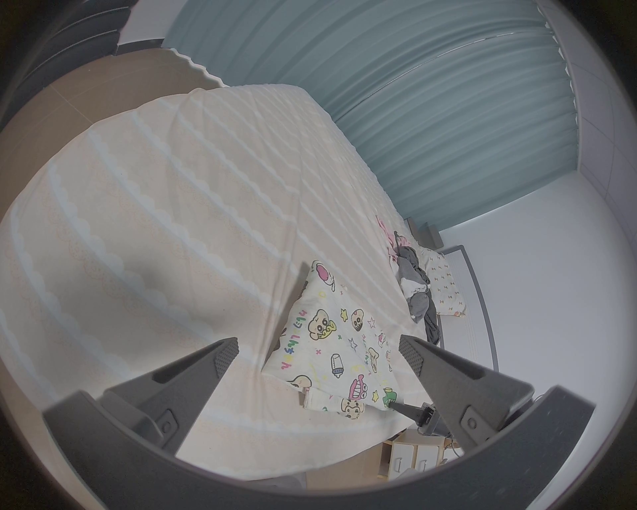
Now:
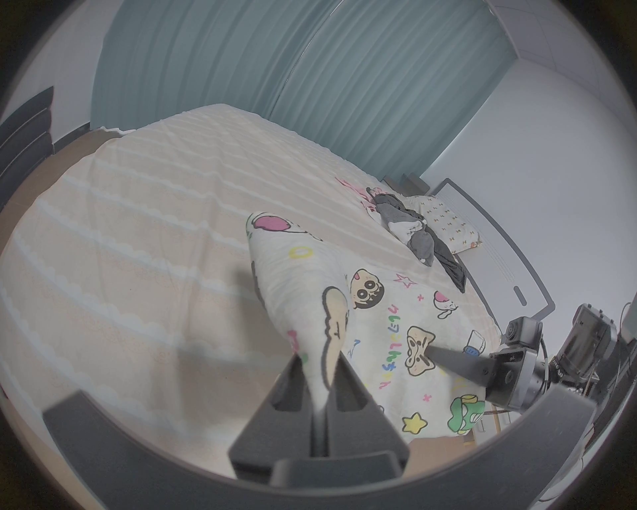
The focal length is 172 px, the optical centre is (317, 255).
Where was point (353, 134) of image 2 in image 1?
[402, 170]
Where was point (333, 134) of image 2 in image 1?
[385, 163]
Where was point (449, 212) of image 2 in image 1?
[450, 276]
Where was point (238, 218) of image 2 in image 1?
[308, 251]
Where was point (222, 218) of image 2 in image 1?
[298, 249]
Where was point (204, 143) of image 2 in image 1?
[287, 142]
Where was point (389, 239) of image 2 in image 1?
[397, 292]
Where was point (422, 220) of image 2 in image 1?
[428, 284]
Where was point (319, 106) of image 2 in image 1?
[386, 132]
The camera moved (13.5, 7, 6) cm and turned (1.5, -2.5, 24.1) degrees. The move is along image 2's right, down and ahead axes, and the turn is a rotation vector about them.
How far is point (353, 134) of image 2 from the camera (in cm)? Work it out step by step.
In image 1: (402, 170)
Lens distortion: too large to triangulate
Estimated depth: about 128.6 cm
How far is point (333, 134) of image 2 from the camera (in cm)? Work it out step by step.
In image 1: (385, 163)
Lens distortion: too large to triangulate
Estimated depth: about 126.7 cm
